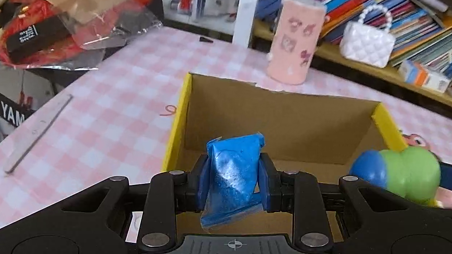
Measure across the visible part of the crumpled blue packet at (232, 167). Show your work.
Physical size ≈ 4.5 cm
Edge pixels: (231, 221), (233, 137)
Size in the image = √((233 - 231)² + (221 - 137)²) = 84 px
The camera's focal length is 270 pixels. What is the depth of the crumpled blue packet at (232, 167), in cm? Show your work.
Depth = focal length · physical size / size in the image = 270 · 4.5 / 84 = 14.5 cm
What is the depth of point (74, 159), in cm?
29.5
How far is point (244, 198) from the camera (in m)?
0.131
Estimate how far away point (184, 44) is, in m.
0.595
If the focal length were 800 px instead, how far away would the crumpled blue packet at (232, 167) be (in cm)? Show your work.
Depth = focal length · physical size / size in the image = 800 · 4.5 / 84 = 42.9 cm
